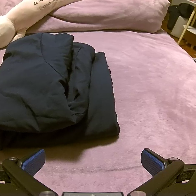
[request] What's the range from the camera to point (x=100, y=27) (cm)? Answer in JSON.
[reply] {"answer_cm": 69.9}
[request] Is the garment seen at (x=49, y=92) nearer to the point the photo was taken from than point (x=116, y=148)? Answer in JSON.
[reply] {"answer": true}
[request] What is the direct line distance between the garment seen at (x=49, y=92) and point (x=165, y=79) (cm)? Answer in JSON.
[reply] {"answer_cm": 35.5}
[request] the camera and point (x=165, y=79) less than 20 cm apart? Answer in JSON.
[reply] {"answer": false}
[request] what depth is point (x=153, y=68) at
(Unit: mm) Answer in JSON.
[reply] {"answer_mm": 490}
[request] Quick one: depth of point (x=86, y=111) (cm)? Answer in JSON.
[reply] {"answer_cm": 25.3}
